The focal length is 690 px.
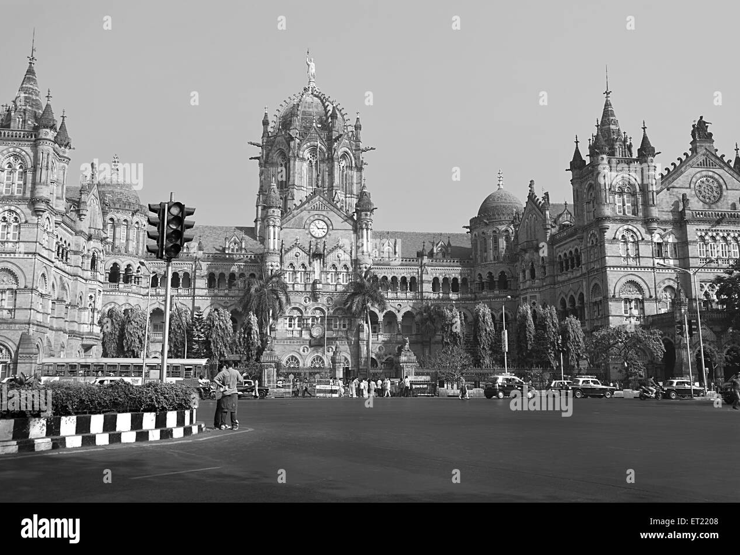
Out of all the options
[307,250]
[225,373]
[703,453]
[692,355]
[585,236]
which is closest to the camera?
[703,453]

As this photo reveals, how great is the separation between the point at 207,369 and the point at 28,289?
50.5 feet

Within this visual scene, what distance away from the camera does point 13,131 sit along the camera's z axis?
5742 cm

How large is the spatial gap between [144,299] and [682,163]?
54647 mm

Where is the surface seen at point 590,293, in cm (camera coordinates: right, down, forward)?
(1992, 142, 6210)

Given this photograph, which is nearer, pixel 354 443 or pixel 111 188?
pixel 354 443

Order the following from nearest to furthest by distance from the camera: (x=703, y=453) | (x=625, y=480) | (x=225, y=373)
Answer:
(x=625, y=480), (x=703, y=453), (x=225, y=373)

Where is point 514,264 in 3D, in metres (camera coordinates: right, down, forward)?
(16.37, -1.45, 78.19)

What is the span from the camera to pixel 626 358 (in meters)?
52.9

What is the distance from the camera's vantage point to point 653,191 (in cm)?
6145

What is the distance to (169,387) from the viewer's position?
53.1 ft

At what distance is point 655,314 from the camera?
5879 centimetres

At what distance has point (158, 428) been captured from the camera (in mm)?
15271

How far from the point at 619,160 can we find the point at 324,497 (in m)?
60.5

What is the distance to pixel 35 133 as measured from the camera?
189 ft

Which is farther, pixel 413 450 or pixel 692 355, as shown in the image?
pixel 692 355

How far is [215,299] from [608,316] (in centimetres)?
4015

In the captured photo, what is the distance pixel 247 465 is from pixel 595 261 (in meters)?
55.4

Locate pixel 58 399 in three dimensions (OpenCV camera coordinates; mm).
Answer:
(-6115, 2396, 13513)

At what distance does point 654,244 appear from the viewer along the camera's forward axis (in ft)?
199

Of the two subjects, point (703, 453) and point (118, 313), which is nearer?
point (703, 453)

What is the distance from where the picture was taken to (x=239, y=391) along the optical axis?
4615 centimetres

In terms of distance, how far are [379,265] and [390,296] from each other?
12.8 ft
